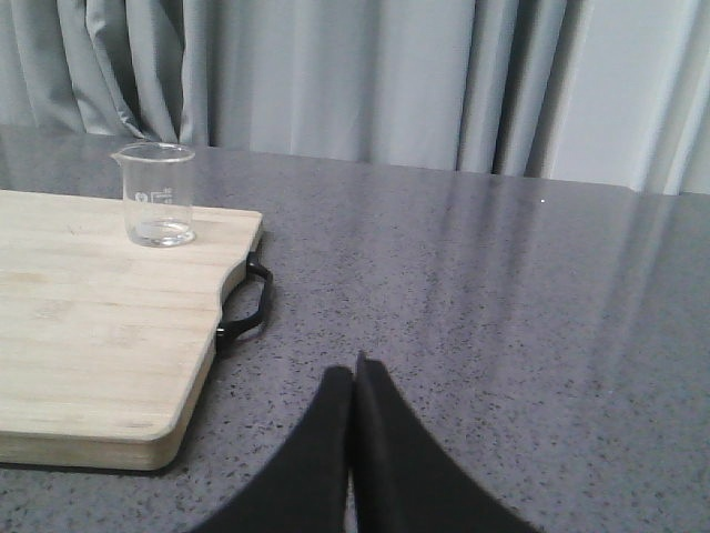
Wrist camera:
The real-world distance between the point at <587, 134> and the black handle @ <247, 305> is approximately 22.9 in.
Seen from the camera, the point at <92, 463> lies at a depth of 8.2 in.
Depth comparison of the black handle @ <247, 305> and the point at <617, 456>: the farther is the black handle @ <247, 305>.
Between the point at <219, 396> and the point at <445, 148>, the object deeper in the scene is the point at <445, 148>.
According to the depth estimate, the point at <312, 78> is 28.2 in from the camera.
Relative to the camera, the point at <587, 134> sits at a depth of 29.1 in.
